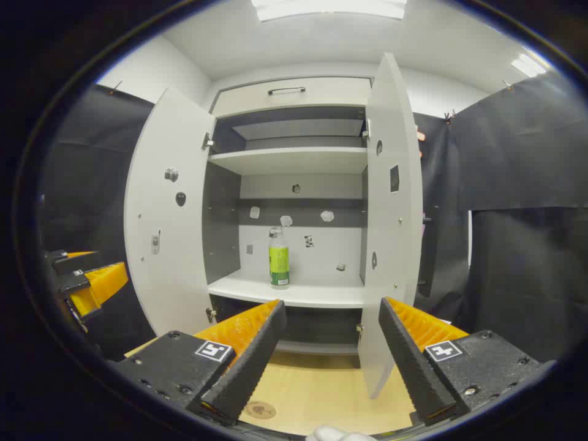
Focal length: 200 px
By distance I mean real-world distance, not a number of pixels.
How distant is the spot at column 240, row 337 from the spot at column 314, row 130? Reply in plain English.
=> The spot at column 314, row 130 and the spot at column 240, row 337 sit about 74.2cm from each other.
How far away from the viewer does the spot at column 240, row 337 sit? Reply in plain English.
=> The image puts the spot at column 240, row 337 at a depth of 9.1cm.
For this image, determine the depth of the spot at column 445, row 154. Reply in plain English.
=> In this image, the depth of the spot at column 445, row 154 is roughly 83.8cm.
